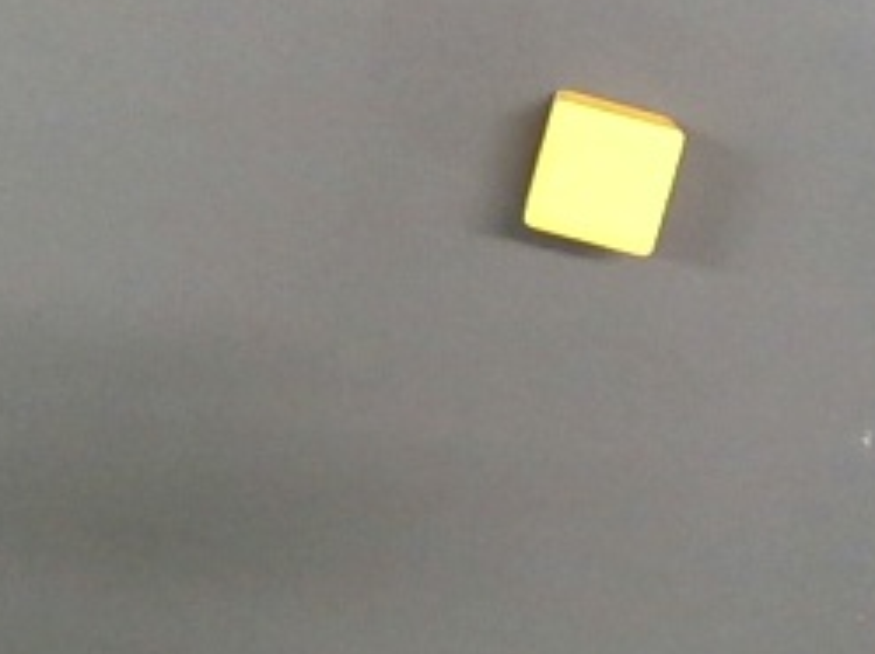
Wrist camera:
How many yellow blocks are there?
Just one.
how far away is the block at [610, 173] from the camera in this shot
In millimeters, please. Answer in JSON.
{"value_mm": 510}
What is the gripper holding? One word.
Nothing
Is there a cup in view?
No, there isn't.
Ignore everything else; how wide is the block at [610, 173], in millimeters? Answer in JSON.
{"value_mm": 53}
